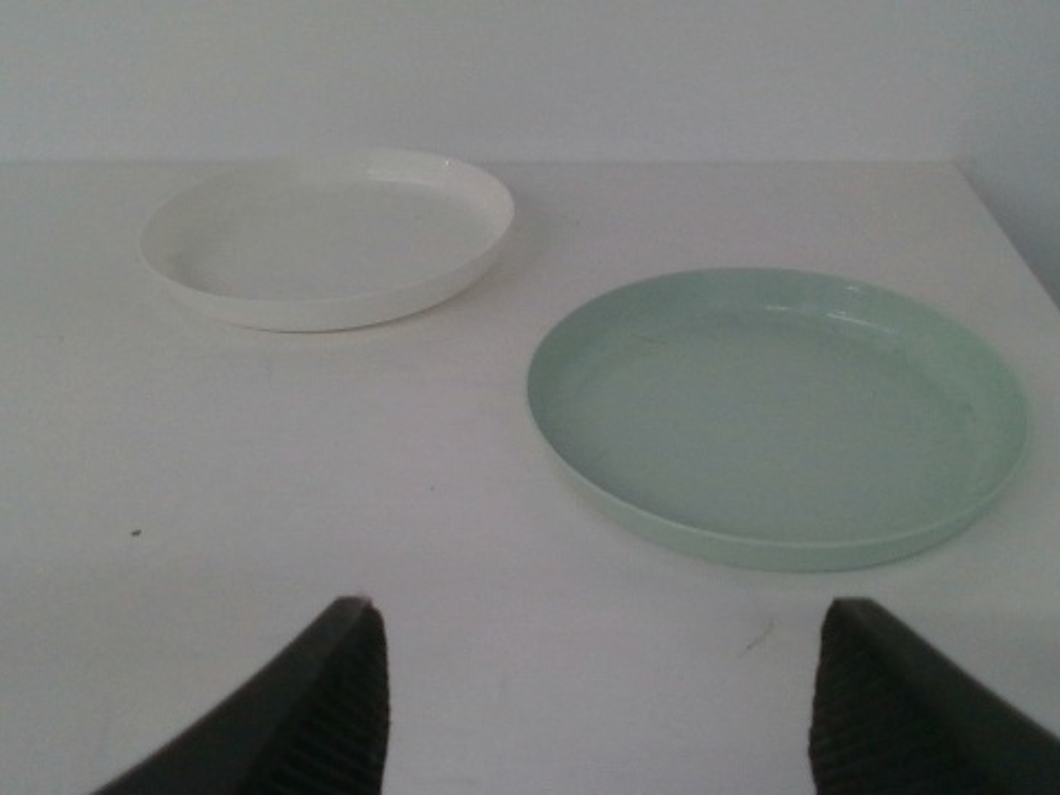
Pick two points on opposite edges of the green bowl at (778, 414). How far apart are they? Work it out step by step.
Physical size ≈ 18.4 cm
Opposite edges: (535, 420), (1027, 420)
Apparent size = 1027 - 535 = 492 px
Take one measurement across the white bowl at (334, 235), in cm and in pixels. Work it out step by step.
Physical size ≈ 18.2 cm
Opposite edges: (145, 259), (508, 226)
Apparent size = sqrt((508 - 145)^2 + (259 - 226)^2) = 364 px
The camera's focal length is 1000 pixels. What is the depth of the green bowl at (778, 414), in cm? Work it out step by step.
Depth = focal length * physical size / apparent size = 1000 * 18.4 / 492 = 37.4 cm
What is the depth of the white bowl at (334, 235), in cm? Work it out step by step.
Depth = focal length * physical size / apparent size = 1000 * 18.2 / 364 = 50.0 cm
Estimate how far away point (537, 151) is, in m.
0.624
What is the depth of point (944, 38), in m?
0.574
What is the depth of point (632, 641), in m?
0.309
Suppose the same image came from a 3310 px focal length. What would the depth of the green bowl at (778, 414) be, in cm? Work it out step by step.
Depth = focal length * physical size / apparent size = 3310 * 18.4 / 492 = 123.8 cm
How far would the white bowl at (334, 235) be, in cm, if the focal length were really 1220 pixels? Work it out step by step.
Depth = focal length * physical size / apparent size = 1220 * 18.2 / 364 = 61.0 cm
